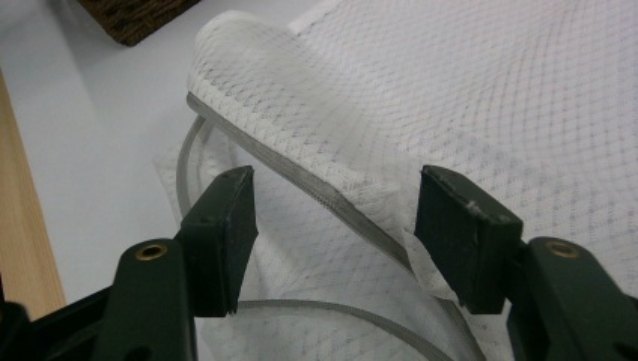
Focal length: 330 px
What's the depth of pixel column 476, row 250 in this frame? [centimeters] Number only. 7.4
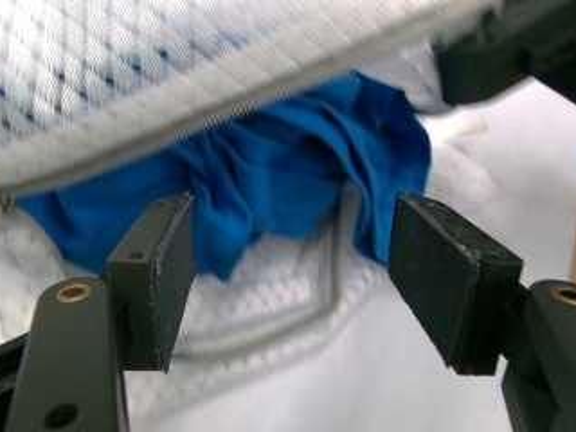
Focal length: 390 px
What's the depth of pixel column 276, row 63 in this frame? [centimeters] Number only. 9.1
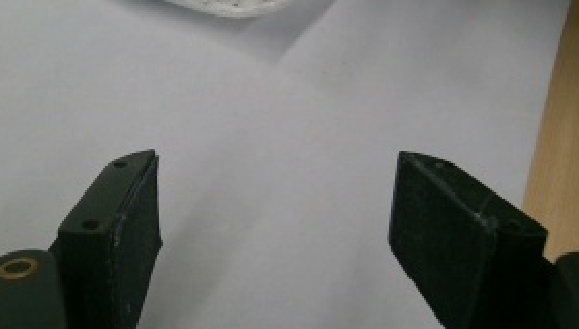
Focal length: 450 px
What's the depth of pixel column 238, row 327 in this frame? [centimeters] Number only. 13.7
